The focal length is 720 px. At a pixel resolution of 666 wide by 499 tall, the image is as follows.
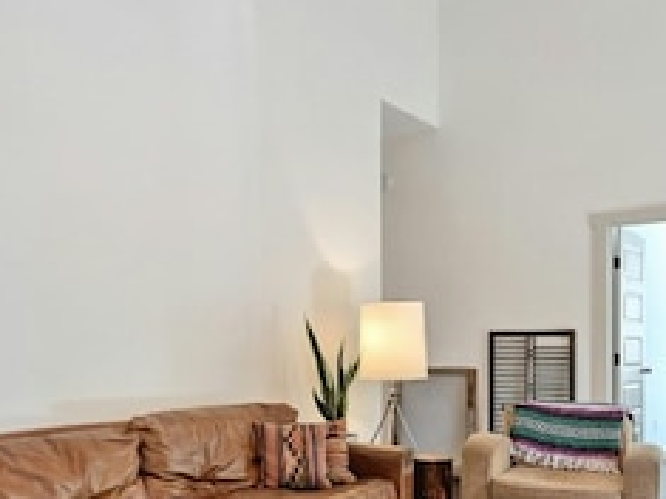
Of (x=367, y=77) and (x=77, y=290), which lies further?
(x=367, y=77)

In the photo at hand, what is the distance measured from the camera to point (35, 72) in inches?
134

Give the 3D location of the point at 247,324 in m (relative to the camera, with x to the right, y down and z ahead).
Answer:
(-0.55, 0.50, 4.49)

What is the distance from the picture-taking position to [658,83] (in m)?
5.67

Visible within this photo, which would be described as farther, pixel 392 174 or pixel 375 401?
pixel 392 174

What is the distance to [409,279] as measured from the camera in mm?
6699

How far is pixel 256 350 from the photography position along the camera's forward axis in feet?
14.8

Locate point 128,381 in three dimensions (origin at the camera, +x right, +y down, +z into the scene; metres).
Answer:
(-1.09, 0.71, 3.68)

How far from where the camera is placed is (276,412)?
13.6 feet

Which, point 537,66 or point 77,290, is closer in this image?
point 77,290

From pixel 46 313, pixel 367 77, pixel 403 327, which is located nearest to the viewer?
pixel 46 313

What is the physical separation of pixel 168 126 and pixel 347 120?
5.92ft

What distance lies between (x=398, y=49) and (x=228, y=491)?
4.08 m

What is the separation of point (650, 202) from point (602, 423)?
6.98 ft

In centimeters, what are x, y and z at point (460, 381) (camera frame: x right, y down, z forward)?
(110, 119, 629)

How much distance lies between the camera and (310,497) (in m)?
3.39

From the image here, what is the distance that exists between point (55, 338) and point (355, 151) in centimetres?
293

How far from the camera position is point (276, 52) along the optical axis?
493 centimetres

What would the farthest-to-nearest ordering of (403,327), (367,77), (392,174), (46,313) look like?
(392,174)
(367,77)
(403,327)
(46,313)

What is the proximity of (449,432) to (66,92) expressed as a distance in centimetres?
437

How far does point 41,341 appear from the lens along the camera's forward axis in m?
3.27

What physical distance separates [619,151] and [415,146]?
70.1 inches

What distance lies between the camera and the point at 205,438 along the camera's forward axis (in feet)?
11.7
